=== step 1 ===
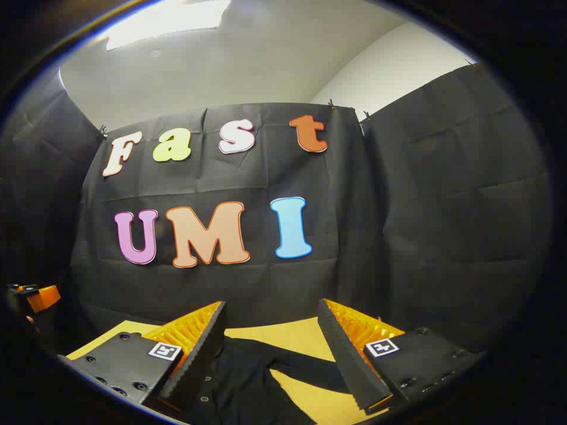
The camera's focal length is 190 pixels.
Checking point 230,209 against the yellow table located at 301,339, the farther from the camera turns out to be point 230,209.
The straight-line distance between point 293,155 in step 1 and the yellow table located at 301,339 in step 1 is 97.0 cm.
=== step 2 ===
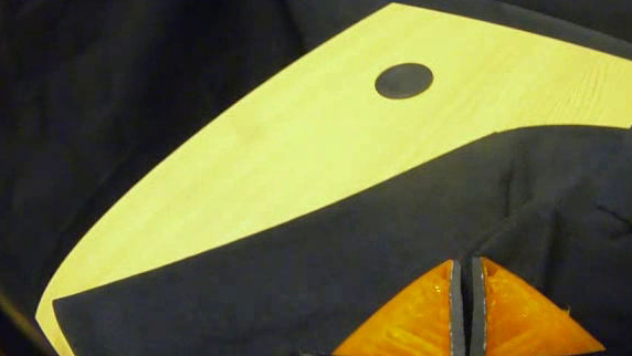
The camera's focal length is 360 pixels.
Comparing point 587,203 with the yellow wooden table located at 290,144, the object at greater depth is the yellow wooden table located at 290,144.
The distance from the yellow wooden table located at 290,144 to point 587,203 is 19.8 cm.
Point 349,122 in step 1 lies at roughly 114.2 cm from the camera.
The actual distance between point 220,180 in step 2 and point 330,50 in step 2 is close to 16.8 cm.
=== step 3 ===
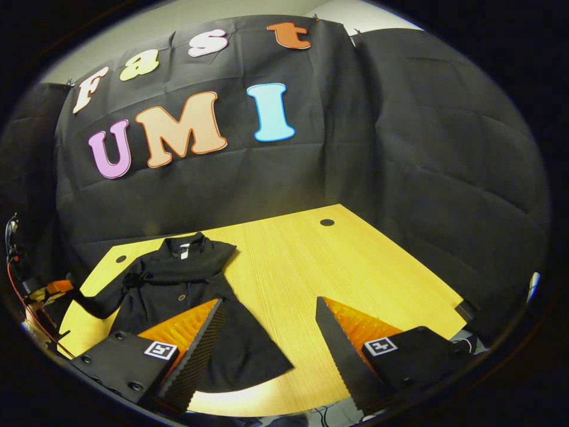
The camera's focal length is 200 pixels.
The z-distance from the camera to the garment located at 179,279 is 40.5 cm.
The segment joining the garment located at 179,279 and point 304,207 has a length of 58.5 cm.
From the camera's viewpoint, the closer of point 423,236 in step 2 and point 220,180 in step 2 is point 423,236 in step 2.
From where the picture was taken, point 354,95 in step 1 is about 126.0 cm away.
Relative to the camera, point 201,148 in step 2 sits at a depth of 29.4 cm.
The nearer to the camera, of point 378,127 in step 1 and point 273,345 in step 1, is point 273,345 in step 1.
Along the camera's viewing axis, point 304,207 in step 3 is 82.6 cm out.
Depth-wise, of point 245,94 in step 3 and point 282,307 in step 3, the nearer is point 282,307 in step 3.
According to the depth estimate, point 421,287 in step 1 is 71.8 cm from the camera.
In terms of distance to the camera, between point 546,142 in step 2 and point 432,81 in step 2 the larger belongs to point 432,81 in step 2.
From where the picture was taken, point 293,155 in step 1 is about 100.8 cm away.
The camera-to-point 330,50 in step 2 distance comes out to 32.1 cm.
